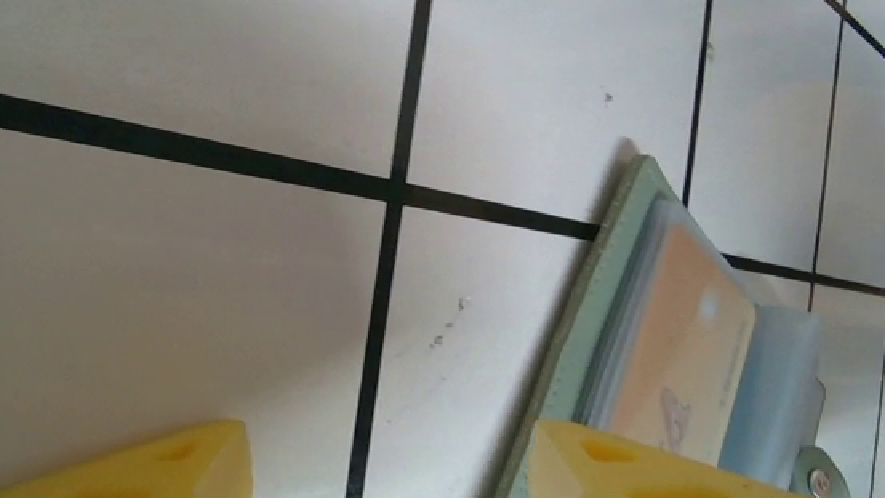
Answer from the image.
Which way, and how far, should the hand shift sideways to be centered on the tan-orange credit card (m)? Round it. Just the number. Count right as positive.
Answer:
0.07
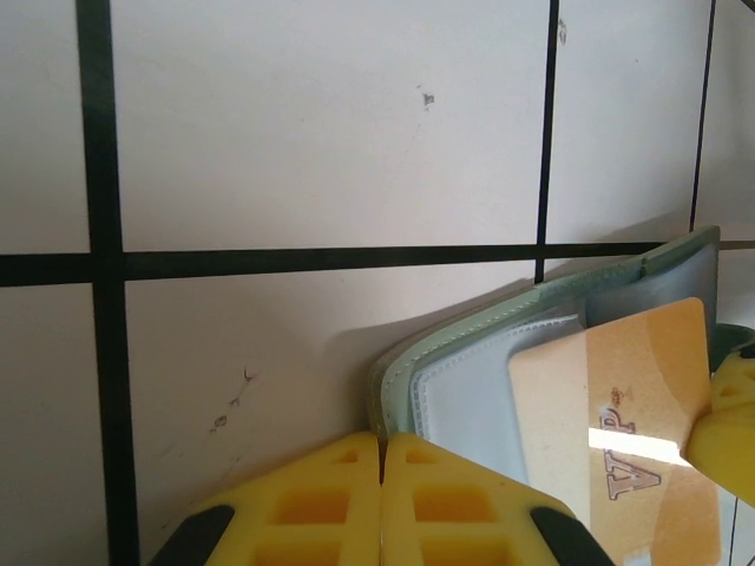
Which way, and how far, should the hand shift sideways to be centered on the tan-orange credit card (m)? Round it. Just the number. Count right as positive.
Answer:
0.06
